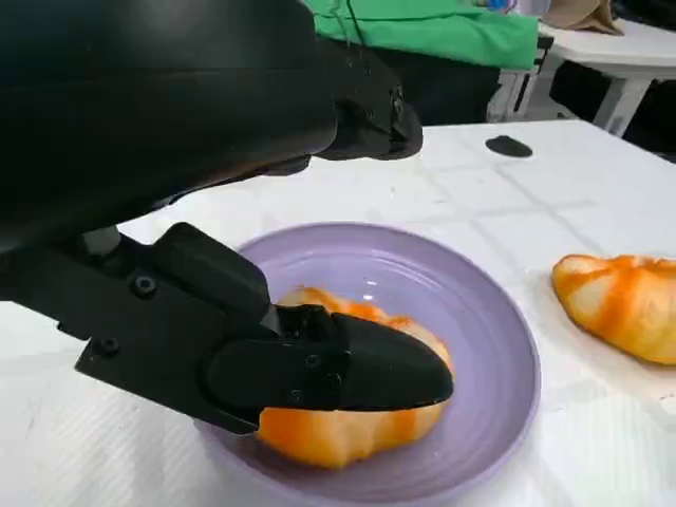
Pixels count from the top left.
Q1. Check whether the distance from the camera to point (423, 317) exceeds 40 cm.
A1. No

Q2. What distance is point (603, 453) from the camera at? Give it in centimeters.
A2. 21.8

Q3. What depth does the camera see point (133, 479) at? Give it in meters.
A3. 0.191

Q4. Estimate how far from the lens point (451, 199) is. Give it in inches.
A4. 17.0

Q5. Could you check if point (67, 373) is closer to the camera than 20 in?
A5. Yes

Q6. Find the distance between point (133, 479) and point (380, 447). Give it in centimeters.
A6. 11.6

